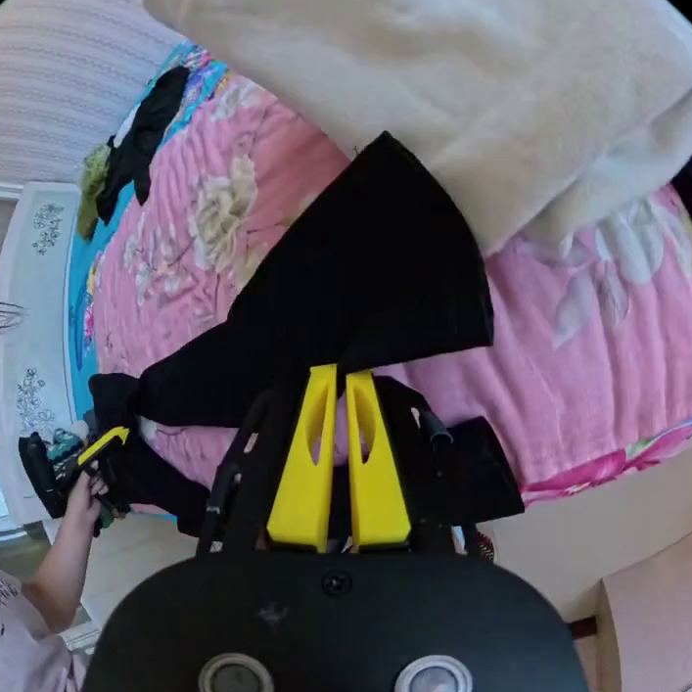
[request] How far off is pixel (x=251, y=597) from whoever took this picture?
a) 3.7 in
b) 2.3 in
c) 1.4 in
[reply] c) 1.4 in
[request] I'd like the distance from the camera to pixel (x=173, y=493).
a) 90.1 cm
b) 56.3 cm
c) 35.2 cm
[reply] c) 35.2 cm
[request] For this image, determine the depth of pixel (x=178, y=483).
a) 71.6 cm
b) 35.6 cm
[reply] b) 35.6 cm
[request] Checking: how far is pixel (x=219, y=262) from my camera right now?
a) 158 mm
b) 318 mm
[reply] b) 318 mm
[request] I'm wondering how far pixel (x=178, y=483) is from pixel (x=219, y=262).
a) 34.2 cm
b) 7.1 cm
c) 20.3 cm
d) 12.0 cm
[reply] a) 34.2 cm
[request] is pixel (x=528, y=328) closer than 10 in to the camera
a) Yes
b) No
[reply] a) Yes
